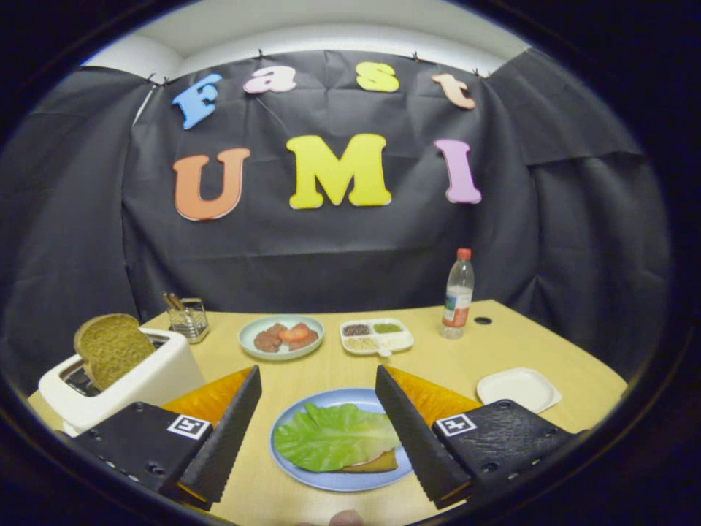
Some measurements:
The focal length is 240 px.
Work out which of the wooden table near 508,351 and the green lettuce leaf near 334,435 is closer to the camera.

The green lettuce leaf

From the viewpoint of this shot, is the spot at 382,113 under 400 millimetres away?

No

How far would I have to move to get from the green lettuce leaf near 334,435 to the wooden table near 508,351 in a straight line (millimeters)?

430 millimetres

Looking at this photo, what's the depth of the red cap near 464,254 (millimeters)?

478 millimetres

